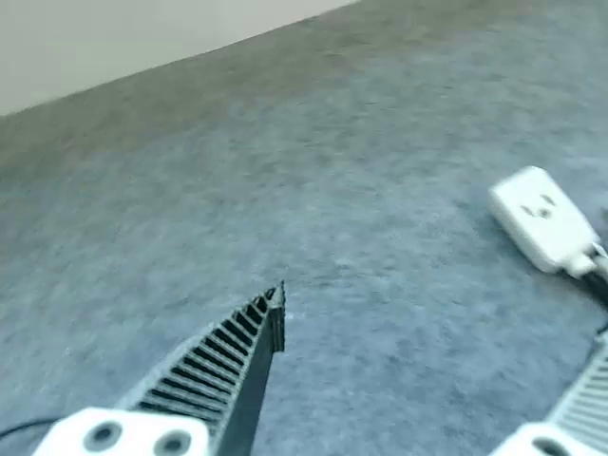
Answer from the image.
how far the table near (x=191, y=190) from the spot at (x=3, y=200)
Report lengths in inches.
7.4in
Estimate how far the spot at (x=24, y=108) lies from the spot at (x=424, y=86) in the physical scene. Report lengths in inches.
16.6in
distance the spot at (x=280, y=300) and the spot at (x=283, y=111)
Report lengths in inches.
10.4in
For the log: distance between the spot at (x=306, y=229) and the spot at (x=356, y=36), in inches?
8.3in
The spot at (x=24, y=108) is how far from the camera, in inches?
18.5in
